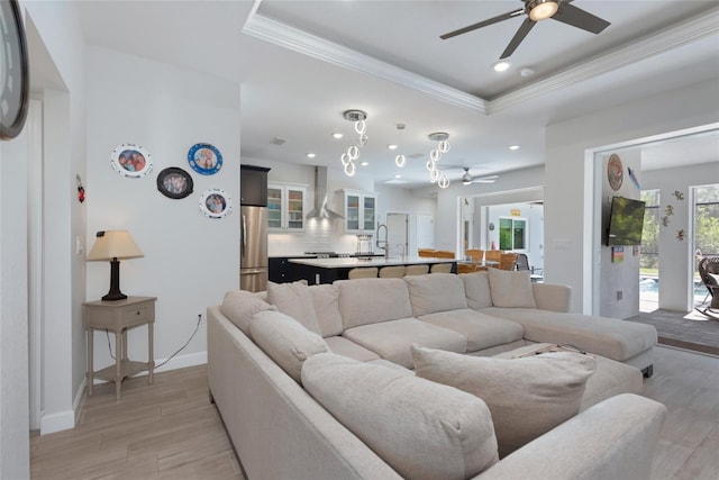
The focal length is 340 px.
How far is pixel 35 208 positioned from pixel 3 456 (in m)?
1.54

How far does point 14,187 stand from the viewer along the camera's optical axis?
1302 millimetres

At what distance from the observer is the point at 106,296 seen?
2693 millimetres

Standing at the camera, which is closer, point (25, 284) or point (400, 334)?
point (25, 284)

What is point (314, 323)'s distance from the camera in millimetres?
2496

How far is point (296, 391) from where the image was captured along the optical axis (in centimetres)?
110

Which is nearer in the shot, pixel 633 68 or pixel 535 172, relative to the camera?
pixel 633 68

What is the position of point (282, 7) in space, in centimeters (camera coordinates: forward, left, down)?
(264, 59, -180)

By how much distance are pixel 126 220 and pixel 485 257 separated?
271 inches

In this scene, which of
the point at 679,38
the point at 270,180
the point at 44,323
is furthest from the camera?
the point at 270,180

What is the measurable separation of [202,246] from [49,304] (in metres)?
1.29

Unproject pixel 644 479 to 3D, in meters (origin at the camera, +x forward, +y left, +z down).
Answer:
(1.00, -0.84, 0.70)

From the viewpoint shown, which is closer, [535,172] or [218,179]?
[218,179]

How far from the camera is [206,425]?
86.9 inches

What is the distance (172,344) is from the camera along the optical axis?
315 centimetres

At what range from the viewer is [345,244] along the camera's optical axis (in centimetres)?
795

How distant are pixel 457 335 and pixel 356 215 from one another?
5440 mm

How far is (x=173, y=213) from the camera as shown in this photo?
3.16 meters

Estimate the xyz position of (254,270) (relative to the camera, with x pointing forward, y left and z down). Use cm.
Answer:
(509, 157, 45)

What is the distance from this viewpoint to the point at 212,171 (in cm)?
334

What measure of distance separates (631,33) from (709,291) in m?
4.24

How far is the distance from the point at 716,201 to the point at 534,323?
4236mm

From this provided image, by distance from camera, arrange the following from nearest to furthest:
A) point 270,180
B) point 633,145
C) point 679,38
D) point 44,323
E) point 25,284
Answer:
point 25,284
point 44,323
point 679,38
point 633,145
point 270,180
